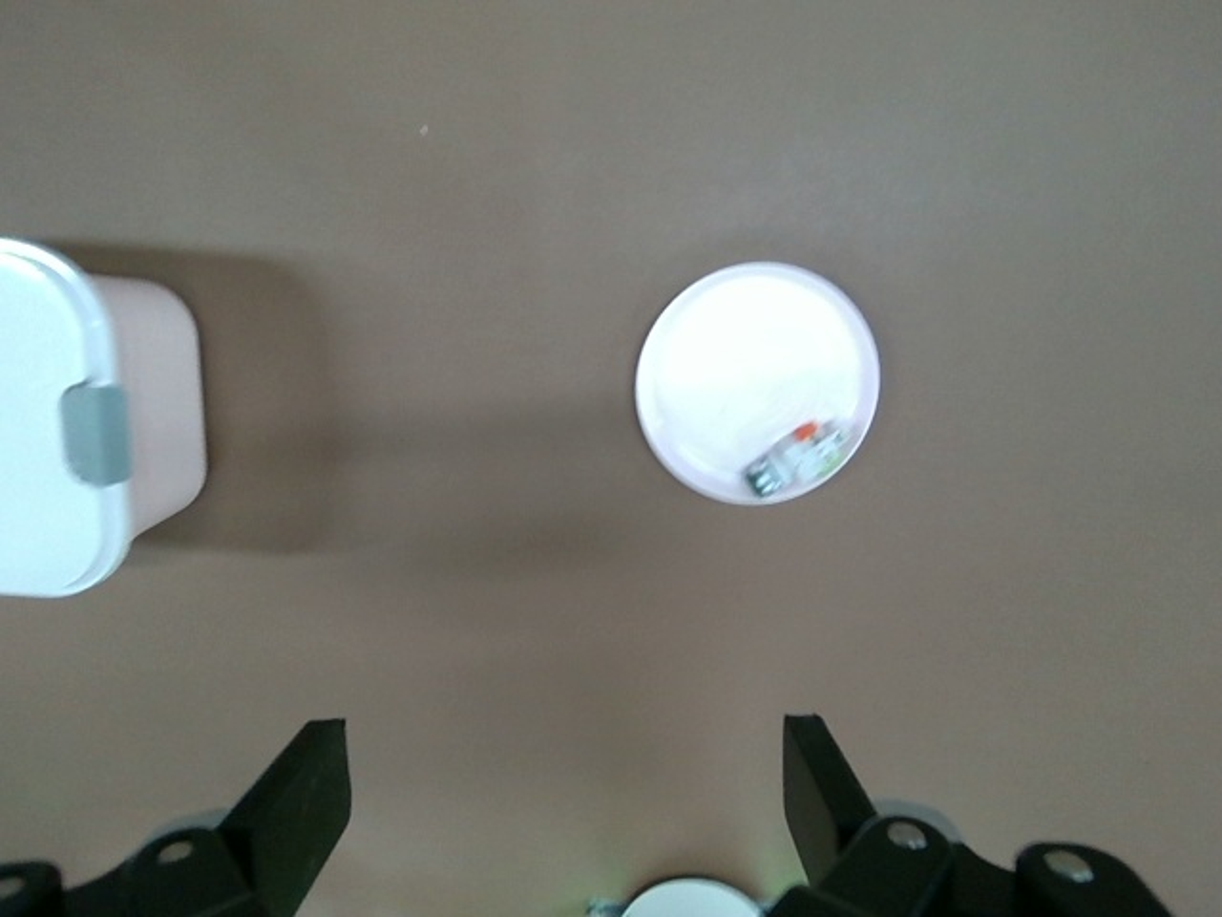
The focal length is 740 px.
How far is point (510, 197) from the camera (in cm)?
57.0
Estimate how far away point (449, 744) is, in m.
0.679
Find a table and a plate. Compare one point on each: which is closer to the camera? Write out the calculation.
Table: at (564, 763), depth ≈ 67.5 cm
Plate: at (736, 352), depth ≈ 57.7 cm
Comparison: 57.7 < 67.5
Closer to the camera: plate
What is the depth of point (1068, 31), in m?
0.515
